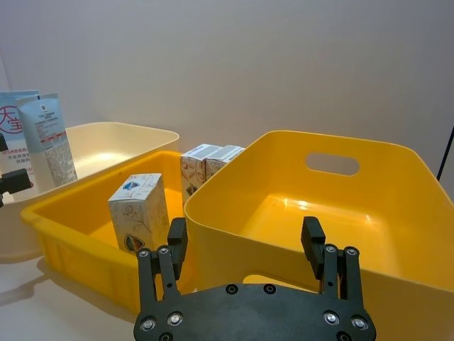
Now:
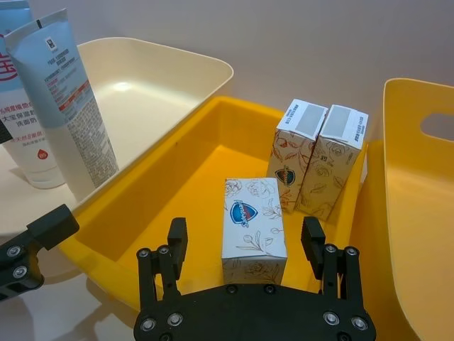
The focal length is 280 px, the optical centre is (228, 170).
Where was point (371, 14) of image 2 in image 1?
[262, 95]
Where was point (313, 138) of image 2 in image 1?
[201, 160]
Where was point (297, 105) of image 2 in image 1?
[202, 146]
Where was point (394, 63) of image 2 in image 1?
[285, 124]
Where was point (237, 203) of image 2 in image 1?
[130, 183]
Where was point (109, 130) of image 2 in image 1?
hidden
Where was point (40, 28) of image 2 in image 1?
[39, 99]
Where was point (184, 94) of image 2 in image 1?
hidden
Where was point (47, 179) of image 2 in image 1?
hidden
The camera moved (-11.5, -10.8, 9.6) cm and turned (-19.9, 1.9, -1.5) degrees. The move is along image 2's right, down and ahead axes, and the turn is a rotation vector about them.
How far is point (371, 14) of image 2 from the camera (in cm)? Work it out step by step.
In image 1: (262, 95)
Lens distortion: small
Without the rotation = (262, 95) rotated by (19.9, -1.9, 1.5) degrees = (261, -24)
Shift in x = 261 - 371 = -110 px
Pixels from centre = 261 - 228 = 33 px
Depth = (focal length * move right - pixels from centre * move ahead) / shift = (280 * (-11.5) - 33 * 9.6) / (-110) = (-3220 - 316.8) / (-110) = -3536.8 / (-110) = 32.2 cm
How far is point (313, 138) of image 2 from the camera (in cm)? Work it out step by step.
In image 1: (201, 160)
Lens distortion: small
Without the rotation = (201, 160) rotated by (19.9, -1.9, 1.5) degrees = (191, 56)
Shift in x = 191 - 313 = -122 px
Pixels from centre = 191 - 228 = -37 px
Depth = (focal length * move right - pixels from centre * move ahead) / shift = (280 * (-11.5) - (-37) * 9.6) / (-122) = (-3220 - (-355.2)) / (-122) = -2864.8 / (-122) = 23.5 cm
